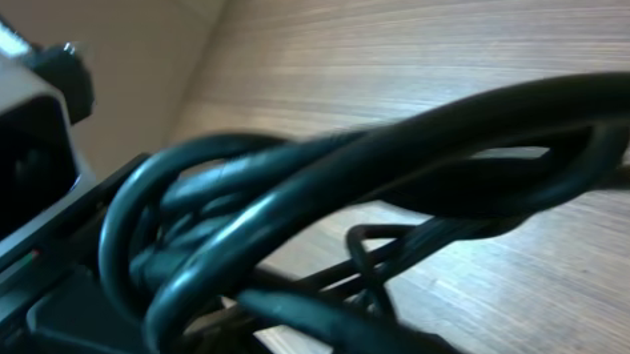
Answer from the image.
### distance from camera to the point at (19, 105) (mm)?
98 millimetres, roughly.

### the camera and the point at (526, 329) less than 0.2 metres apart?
No.

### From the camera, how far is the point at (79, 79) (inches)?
Approximately 4.8 inches.

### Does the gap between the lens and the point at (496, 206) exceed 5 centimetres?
Yes.

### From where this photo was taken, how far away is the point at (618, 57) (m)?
Roughly 0.328 metres from the viewpoint.

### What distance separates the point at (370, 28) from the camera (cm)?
I'd say 55.6 centimetres.

